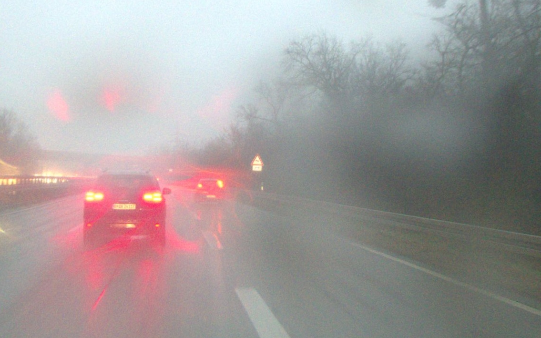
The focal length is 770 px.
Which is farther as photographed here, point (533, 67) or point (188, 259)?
point (533, 67)

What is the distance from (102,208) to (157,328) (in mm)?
8474

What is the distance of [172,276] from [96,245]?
1666 mm

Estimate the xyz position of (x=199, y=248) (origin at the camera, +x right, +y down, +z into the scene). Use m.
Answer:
(-1.49, 1.58, 16.03)

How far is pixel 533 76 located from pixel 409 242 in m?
10.1

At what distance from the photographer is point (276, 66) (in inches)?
1976

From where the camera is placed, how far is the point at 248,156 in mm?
50546

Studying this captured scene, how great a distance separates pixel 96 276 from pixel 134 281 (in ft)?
2.55

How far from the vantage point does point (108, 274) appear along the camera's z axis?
1552 cm

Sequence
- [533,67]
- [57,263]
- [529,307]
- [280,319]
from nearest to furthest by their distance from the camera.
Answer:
[280,319]
[529,307]
[57,263]
[533,67]

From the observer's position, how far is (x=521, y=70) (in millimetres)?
25927

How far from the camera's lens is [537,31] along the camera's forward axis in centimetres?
2634

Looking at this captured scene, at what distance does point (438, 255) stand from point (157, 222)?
19.0 feet

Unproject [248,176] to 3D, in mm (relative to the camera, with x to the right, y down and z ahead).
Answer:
(-1489, 476, 50528)

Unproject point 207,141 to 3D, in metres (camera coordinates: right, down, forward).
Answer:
(-4.15, -1.69, 50.45)

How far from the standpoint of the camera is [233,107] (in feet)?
165

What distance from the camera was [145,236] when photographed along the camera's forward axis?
619 inches

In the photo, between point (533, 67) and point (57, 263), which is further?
point (533, 67)

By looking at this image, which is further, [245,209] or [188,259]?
[245,209]

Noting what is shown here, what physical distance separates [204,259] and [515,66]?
15.0 m

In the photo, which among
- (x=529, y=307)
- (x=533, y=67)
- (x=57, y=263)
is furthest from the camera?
(x=533, y=67)

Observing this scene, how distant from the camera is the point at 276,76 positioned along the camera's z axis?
165 feet

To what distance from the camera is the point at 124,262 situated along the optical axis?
614 inches
